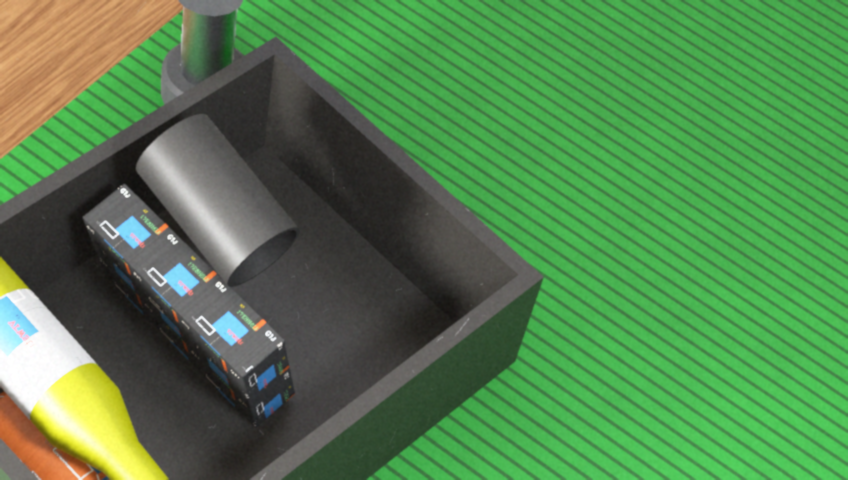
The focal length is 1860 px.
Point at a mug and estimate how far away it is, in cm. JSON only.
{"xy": [217, 199], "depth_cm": 133.2}
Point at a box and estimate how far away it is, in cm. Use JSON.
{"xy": [191, 305], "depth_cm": 135.0}
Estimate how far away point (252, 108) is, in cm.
151.2
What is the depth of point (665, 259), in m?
1.565
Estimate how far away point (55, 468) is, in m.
1.304
